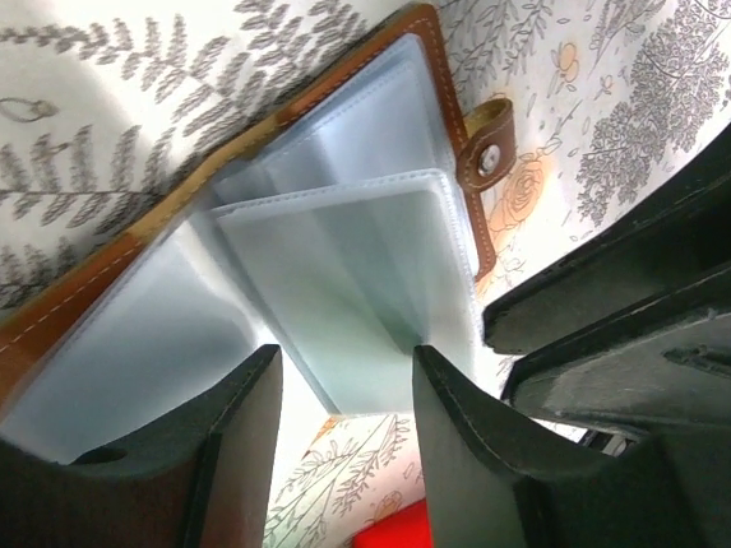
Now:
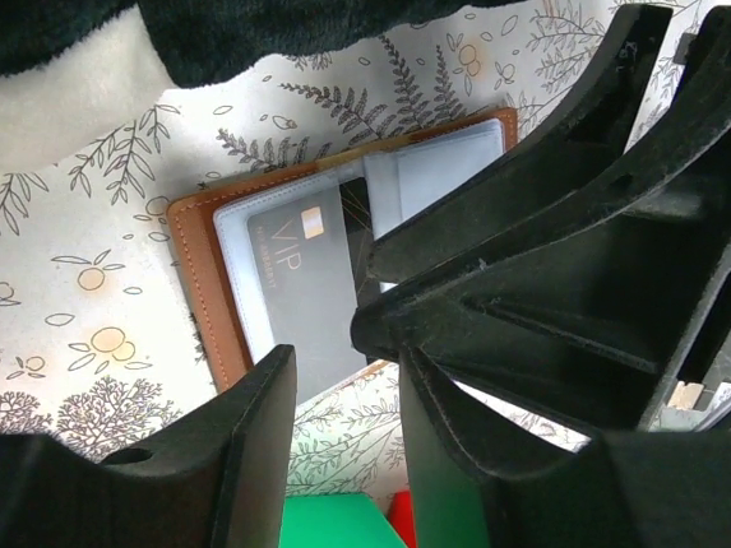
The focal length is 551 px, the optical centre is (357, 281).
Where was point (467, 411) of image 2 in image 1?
on the gripper
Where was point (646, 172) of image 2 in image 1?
moved
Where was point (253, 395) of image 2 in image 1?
on the gripper
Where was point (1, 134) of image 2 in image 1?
out of view
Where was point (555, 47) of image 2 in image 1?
out of view
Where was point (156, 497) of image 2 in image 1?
on the gripper
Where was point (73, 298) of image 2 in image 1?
out of view
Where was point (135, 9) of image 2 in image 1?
out of view
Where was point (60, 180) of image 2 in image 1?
out of view
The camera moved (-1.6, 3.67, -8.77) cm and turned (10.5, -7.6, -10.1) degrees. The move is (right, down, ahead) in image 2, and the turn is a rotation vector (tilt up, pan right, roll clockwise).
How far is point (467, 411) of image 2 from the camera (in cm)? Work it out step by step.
In image 1: it moves with the camera, so can't triangulate
Depth ≈ 9.4 cm
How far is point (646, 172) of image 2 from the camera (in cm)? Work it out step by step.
In image 1: it moved, so can't triangulate
Depth ≈ 11.6 cm
